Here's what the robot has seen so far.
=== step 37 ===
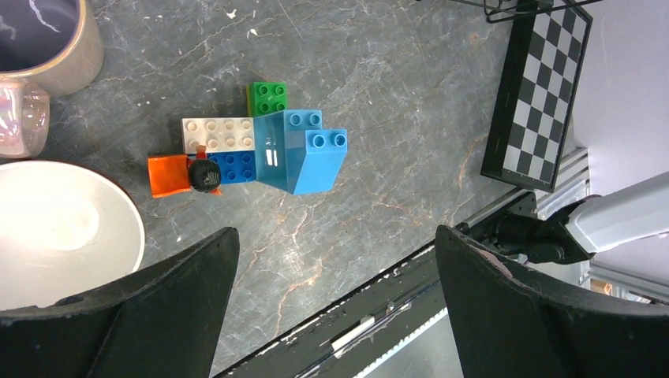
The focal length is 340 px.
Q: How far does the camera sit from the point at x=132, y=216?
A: About 24.6cm.
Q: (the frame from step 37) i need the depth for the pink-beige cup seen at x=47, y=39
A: 26.7cm or so.
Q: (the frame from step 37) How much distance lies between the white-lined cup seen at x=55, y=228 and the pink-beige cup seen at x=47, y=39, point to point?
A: Around 15.2cm, point to point.
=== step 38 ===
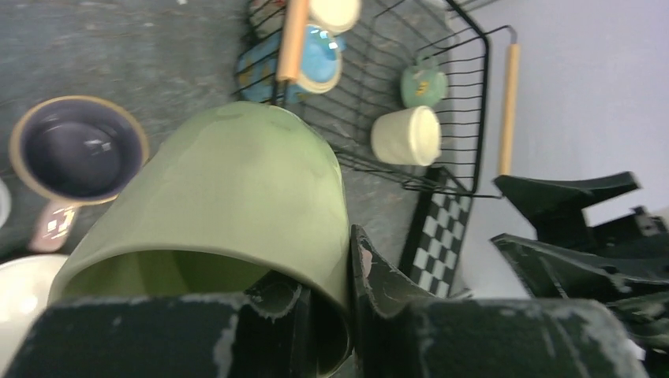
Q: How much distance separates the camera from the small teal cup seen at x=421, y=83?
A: 63.6cm, roughly.
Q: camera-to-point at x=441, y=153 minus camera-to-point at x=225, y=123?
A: The gap is 68.5cm.
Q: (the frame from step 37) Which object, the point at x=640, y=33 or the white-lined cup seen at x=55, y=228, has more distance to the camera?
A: The point at x=640, y=33 lies farther out.
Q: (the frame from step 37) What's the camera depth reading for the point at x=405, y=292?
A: It's about 50.0cm away.
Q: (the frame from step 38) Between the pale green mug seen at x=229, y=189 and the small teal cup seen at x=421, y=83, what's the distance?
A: Best guess: 60.7cm.
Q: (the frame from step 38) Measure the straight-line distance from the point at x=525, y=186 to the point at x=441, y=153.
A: They're about 47.5cm apart.
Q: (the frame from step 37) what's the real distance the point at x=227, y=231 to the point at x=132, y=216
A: ~15.3cm
